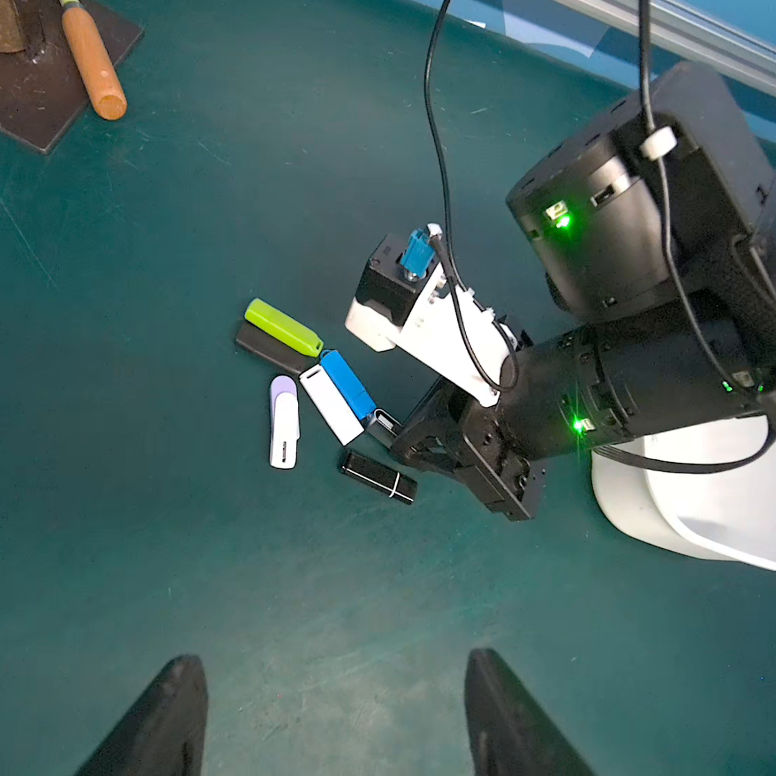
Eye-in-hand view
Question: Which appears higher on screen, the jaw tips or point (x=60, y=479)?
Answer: Point (x=60, y=479).

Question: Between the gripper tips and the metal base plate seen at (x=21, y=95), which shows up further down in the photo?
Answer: The gripper tips.

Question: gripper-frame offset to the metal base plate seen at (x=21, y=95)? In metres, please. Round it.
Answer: 0.22 metres to the left, 0.11 metres up, 0.31 metres forward.

